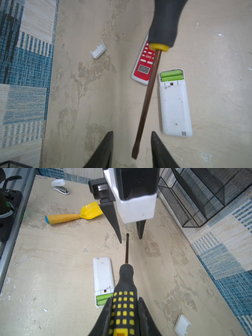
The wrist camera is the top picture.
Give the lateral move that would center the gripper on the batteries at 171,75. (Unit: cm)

9.2 centimeters right

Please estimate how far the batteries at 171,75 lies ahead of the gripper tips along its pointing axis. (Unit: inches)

Roughly 5.3 inches

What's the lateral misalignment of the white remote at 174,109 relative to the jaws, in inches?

3.6 inches right

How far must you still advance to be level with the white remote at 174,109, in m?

Roughly 0.087 meters

